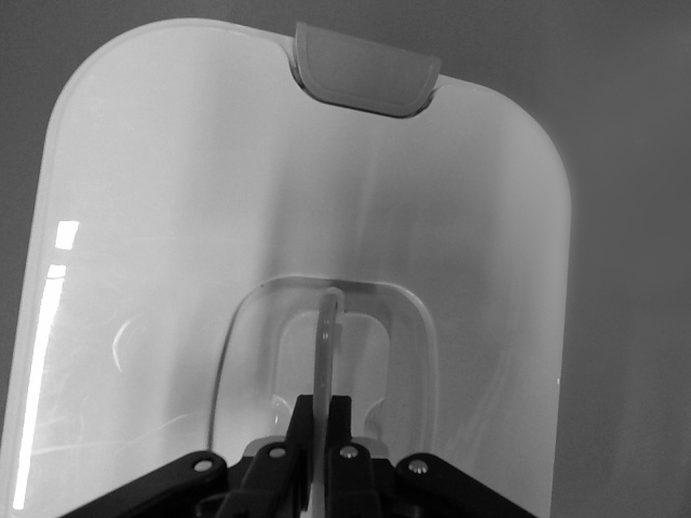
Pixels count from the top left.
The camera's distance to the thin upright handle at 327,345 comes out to 16.8 cm.
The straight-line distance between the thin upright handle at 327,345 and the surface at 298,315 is 3.5 cm.
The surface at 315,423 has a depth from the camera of 14.6 cm.
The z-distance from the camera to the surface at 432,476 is 10.5 cm.
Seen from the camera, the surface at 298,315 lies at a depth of 19.9 cm.
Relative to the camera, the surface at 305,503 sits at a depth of 12.8 cm.
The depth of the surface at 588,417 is 38.7 cm.
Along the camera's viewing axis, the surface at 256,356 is 19.5 cm out.
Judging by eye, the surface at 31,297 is 16.4 cm from the camera.
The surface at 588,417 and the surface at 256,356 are 34.4 cm apart.
